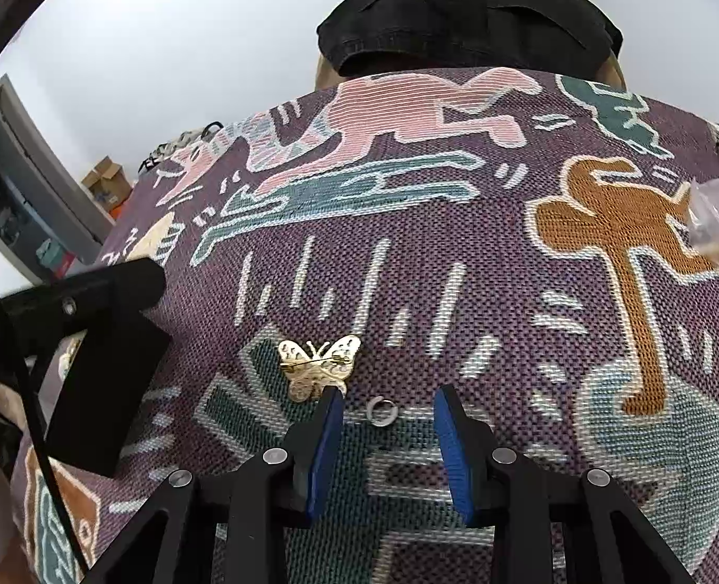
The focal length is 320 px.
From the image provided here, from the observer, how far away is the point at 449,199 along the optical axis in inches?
7.31

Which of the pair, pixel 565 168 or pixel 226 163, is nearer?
pixel 565 168

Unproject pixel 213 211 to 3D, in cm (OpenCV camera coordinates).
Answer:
(-13.9, -7.7, 27.8)

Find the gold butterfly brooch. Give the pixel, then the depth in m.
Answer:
(318, 367), 0.144 m

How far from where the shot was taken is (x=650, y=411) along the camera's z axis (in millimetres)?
85

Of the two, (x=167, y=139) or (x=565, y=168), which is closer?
(x=565, y=168)

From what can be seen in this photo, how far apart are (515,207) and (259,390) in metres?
0.172

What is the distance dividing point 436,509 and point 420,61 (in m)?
0.528

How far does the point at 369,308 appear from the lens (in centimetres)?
15.8

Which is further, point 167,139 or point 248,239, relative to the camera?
point 167,139

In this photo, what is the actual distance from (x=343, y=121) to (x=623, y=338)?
0.968 feet

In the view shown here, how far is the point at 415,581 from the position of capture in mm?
81

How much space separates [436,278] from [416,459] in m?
0.087

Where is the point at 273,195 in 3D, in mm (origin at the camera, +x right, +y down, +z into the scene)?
(-72, -80, 254)

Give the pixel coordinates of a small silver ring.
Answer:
(380, 411)

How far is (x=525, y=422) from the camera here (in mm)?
105

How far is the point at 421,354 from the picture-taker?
0.445 feet

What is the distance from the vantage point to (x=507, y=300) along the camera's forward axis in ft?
0.453

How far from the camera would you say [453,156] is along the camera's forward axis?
8.52 inches
